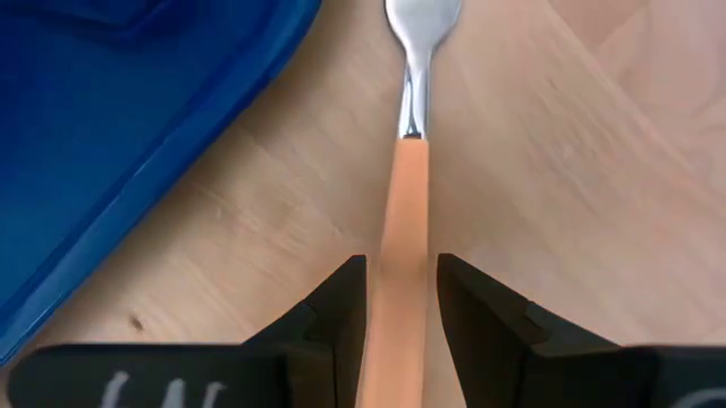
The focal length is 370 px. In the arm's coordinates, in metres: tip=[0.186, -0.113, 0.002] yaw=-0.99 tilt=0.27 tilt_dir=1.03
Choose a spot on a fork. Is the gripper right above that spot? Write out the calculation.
Fork: pixel (405, 227)
Going straight down, the gripper lands at: (400, 266)
Offset right in the image ~ 0.001 m
Offset up in the image ~ 0.011 m
Image right, in the arm's axes = (cos(yaw), sin(yaw)) = (cos(-0.99), sin(-0.99)) = (0.549, -0.836)
Image up, in the arm's axes = (-sin(yaw), cos(yaw)) = (0.836, 0.549)
Move = offset right * image right + offset up * image up = 0.001 * (0.549, -0.836) + 0.011 * (0.836, 0.549) = (0.010, 0.005) m
Target = tip + move = (0.186, -0.113) + (0.010, 0.005) = (0.196, -0.108) m
Distance to move = sqrt(0.010**2 + 0.005**2) = 0.011 m
Lined up (within 0.02 m)? 0.011 < 0.02, so yes
